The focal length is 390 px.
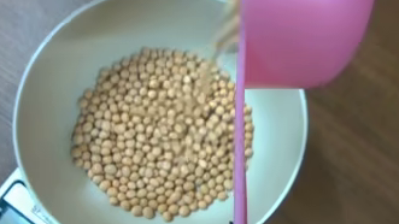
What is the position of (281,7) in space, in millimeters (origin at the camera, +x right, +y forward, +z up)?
(21, 95, 26)

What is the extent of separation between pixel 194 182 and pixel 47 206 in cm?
9.5

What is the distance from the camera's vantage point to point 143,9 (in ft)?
0.873

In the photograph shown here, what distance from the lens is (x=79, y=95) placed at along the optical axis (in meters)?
0.281

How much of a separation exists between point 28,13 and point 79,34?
0.444 ft

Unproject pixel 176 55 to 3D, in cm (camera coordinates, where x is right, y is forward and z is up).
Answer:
(-1.6, 29.7, 4.3)

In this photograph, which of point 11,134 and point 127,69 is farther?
point 11,134

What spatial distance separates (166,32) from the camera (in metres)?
0.285

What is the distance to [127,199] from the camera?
0.884 ft

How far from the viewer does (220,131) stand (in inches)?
11.05

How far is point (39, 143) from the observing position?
0.242 metres

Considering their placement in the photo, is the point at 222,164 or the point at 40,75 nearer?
the point at 40,75

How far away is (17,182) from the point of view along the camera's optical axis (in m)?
0.295

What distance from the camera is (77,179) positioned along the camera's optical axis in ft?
0.869

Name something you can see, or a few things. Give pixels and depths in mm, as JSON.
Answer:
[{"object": "bowl", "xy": [50, 93], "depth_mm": 256}]

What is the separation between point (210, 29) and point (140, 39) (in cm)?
5.2

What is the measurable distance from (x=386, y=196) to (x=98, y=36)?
26.3 centimetres

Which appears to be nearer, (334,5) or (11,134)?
(334,5)
